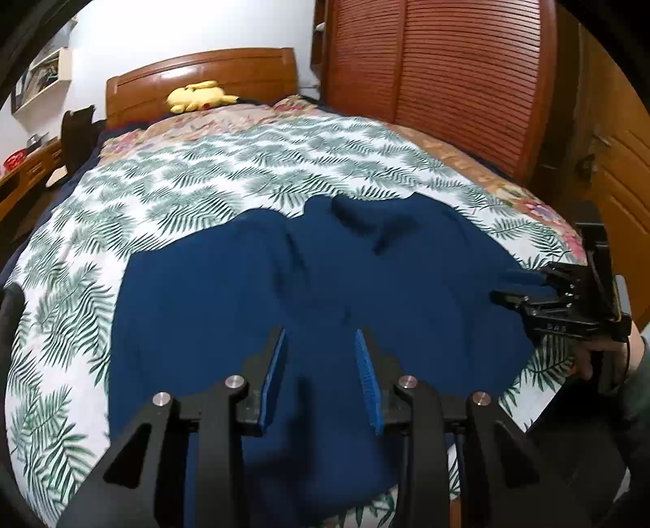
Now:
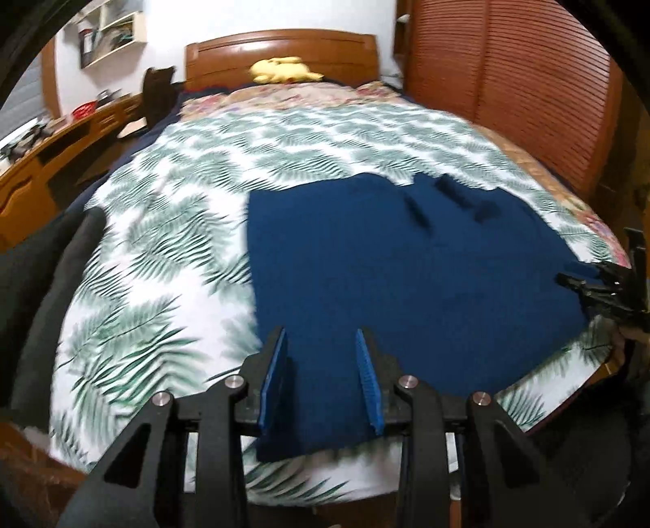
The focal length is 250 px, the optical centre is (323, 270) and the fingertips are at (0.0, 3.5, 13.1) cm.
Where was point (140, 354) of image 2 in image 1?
[53, 447]
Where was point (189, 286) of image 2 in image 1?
[80, 375]
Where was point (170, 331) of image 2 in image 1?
[68, 426]
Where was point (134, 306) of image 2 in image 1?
[45, 396]
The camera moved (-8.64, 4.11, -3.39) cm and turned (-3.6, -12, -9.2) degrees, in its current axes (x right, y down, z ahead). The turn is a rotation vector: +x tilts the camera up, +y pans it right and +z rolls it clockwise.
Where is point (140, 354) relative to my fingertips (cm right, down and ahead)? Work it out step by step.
Same point in image 1: (53, 447)
Lens distortion: too large to triangulate
Depth by eye ≈ 15.8 cm
Right of the camera ≈ -15.2 cm
Down from the camera ≈ 7.0 cm
From the fingertips = (right, down, depth) - fingertips = (-15.2, 7.0, 15.8) - (0.0, 3.5, 13.1) = (-15.2, 3.5, 2.7) cm
Would the fingertips close on that exact spot? no
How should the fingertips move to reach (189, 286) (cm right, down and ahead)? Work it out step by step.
Same point in image 1: (80, 375)
Lens distortion: too large to triangulate
Depth by eye ≈ 22.7 cm
Right of the camera ≈ -13.5 cm
Down from the camera ≈ 1.6 cm
From the fingertips = (right, down, depth) - fingertips = (-13.5, 1.6, 22.7) - (0.0, 3.5, 13.1) = (-13.5, -1.9, 9.6) cm
Would the fingertips close on that exact spot? no
